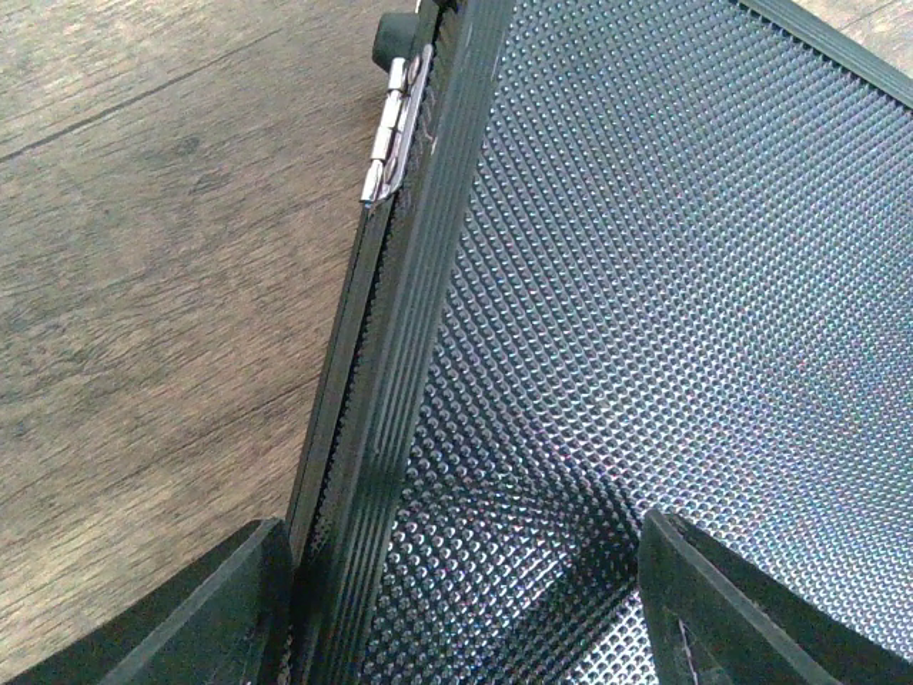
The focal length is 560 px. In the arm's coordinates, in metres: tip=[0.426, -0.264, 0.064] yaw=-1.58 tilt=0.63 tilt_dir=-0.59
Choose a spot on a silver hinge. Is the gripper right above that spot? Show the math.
Silver hinge: pixel (407, 84)
Where the gripper would land: (465, 551)
Error right in the image ≈ -0.006 m
Error up in the image ≈ 0.089 m
Image right, in the arm's axes = (cos(yaw), sin(yaw)) = (cos(-1.58), sin(-1.58)) = (-0.009, -1.000)
Image up, in the arm's axes = (-sin(yaw), cos(yaw)) = (1.000, -0.009)
Move = error right × image right + error up × image up = -0.006 × (-0.009, -1.000) + 0.089 × (1.000, -0.009) = (0.089, 0.005) m
Target = tip + move = (0.426, -0.264) + (0.089, 0.005) = (0.515, -0.259) m
Distance to move = √(0.089² + 0.005²) = 0.089 m
Lined up (within 0.02 m)? 0.089 ≥ 0.02, so no
